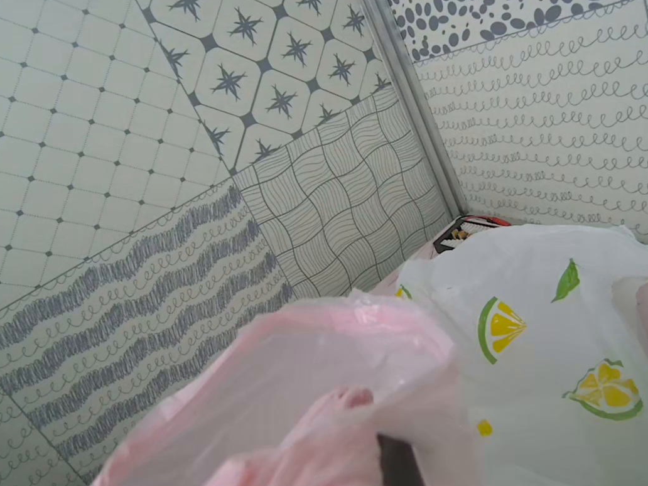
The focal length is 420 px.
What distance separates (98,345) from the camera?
2.011 feet

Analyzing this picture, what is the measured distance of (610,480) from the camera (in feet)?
0.856

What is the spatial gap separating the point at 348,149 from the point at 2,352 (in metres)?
0.518

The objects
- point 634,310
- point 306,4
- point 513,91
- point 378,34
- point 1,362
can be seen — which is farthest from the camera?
point 378,34

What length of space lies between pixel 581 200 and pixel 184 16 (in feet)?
1.919

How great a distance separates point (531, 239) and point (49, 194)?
22.94 inches

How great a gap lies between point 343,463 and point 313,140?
61.9 centimetres

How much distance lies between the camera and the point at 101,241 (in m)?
0.588

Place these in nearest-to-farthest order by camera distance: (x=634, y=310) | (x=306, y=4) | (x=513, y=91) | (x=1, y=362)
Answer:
(x=634, y=310) → (x=513, y=91) → (x=1, y=362) → (x=306, y=4)

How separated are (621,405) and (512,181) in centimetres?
40.5

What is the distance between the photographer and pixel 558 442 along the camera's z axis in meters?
0.284

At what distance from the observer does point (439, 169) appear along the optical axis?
754 millimetres

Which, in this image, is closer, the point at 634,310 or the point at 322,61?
the point at 634,310

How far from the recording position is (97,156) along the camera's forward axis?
0.566 meters

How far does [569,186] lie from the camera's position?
0.532 meters

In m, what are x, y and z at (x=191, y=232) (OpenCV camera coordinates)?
(-0.185, -0.018, 0.626)

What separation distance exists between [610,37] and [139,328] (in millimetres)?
664

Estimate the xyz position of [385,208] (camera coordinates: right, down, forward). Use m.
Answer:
(0.112, -0.060, 0.741)

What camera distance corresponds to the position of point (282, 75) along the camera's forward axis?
0.632 metres

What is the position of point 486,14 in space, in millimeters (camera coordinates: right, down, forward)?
(209, -272, 491)

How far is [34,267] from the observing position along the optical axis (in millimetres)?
567

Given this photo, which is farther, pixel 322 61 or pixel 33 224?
pixel 322 61

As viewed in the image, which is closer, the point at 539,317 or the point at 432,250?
the point at 539,317
